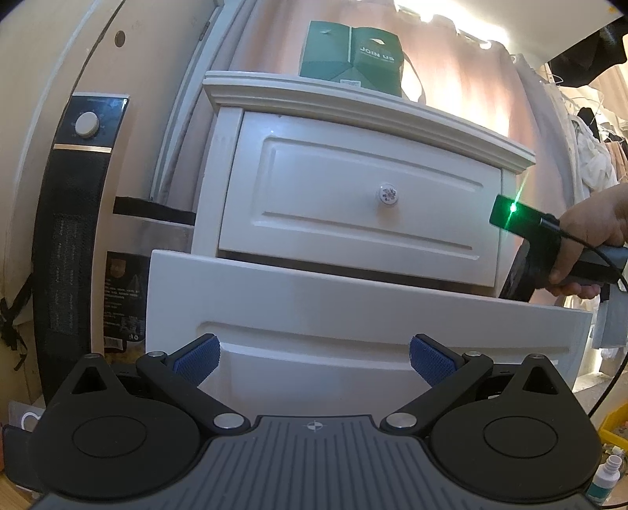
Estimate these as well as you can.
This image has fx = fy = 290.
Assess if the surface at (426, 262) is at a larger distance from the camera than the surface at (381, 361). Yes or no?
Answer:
yes
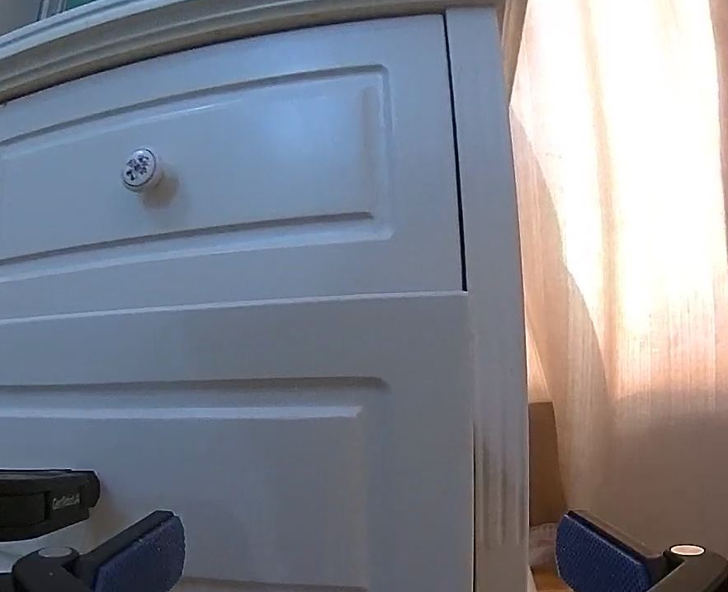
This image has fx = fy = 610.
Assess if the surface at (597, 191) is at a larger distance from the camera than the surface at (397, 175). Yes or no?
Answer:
yes
